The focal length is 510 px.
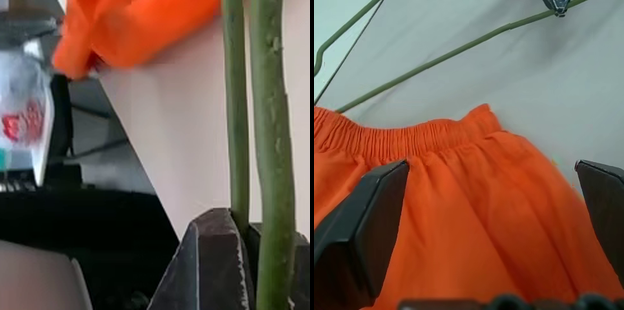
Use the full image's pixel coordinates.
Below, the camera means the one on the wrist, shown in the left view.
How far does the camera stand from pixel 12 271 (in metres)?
0.341

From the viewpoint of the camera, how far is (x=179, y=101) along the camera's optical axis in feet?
0.824

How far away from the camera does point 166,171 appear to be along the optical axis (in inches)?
10.47

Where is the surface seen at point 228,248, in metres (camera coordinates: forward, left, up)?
(0.071, -0.011, -0.013)

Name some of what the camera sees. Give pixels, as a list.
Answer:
- wire hanger (272,86)

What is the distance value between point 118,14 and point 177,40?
5.0 centimetres

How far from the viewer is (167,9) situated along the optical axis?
0.757ft

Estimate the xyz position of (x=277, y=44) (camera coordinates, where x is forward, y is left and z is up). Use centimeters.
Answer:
(6.0, -1.5, 1.3)

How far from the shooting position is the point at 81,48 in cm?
33.2

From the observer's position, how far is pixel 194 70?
0.773ft

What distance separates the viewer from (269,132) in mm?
61

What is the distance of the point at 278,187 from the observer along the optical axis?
2.42 inches
